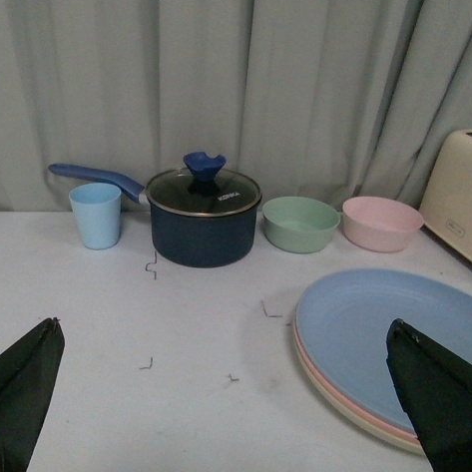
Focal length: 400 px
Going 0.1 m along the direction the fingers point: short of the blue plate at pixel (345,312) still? yes
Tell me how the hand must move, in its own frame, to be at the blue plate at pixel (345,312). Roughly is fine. 19 cm to the right, 24 cm down and 28 cm forward
